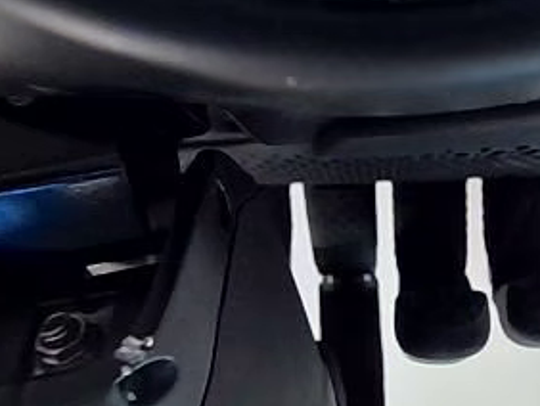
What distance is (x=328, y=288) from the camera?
0.481ft

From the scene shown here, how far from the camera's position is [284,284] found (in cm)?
7.7

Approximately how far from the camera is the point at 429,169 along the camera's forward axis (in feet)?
0.315

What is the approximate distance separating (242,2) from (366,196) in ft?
0.310

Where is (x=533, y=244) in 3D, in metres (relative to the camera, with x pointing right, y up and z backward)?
(0.066, -0.010, -0.140)

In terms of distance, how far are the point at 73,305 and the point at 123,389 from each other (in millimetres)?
13

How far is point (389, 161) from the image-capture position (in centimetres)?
9.0

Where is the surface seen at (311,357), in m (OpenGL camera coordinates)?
(0.006, -0.022, -0.082)

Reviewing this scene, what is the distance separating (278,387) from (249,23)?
4.5cm

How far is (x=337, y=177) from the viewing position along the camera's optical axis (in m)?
0.101

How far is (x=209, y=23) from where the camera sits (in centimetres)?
5.1

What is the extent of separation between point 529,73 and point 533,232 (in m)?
0.100

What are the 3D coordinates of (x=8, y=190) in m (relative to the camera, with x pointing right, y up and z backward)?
(-0.026, 0.001, -0.062)

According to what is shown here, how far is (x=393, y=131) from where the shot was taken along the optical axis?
0.066 meters

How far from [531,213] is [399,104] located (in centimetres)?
9.7

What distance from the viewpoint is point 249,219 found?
0.239ft

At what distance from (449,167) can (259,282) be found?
4.2 cm

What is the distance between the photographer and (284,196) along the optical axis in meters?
0.114
